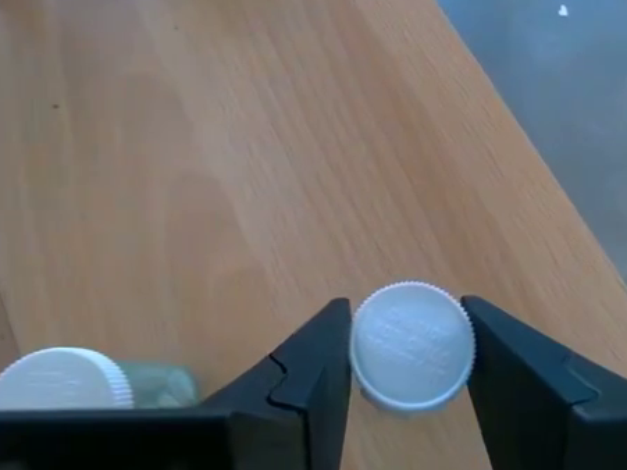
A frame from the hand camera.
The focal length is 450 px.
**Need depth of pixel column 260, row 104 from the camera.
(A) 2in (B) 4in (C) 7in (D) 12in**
(C) 7in

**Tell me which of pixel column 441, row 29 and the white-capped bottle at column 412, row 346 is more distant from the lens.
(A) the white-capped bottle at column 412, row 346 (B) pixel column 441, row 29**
(B) pixel column 441, row 29

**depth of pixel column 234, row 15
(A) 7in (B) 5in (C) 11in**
(A) 7in

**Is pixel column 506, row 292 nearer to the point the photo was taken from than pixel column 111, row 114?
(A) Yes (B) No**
(A) Yes

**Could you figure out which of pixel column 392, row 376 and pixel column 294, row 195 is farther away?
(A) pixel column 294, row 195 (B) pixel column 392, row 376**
(A) pixel column 294, row 195

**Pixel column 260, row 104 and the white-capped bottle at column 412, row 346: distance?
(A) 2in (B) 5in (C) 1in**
(B) 5in

